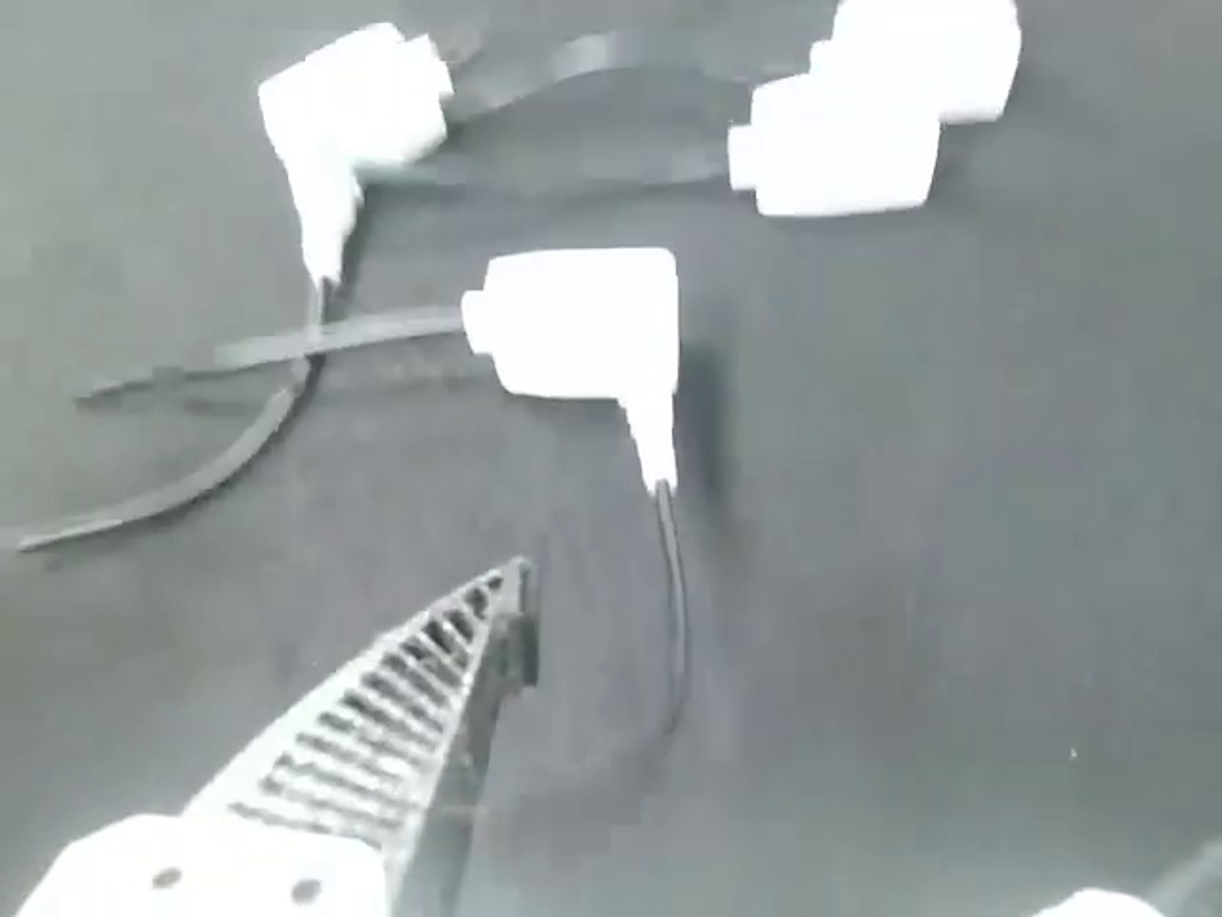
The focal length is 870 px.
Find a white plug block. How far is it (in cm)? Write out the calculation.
Location: (837, 142)
Edge pixels: (730, 128), (938, 128)
Apparent span = 938 - 730 = 208 px
Real span ≈ 5.5 cm
Depth = focal length · real span / apparent span = 870 · 5.5 / 208 = 23.0 cm
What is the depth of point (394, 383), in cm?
24.1
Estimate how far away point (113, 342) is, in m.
0.264
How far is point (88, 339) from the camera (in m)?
0.266
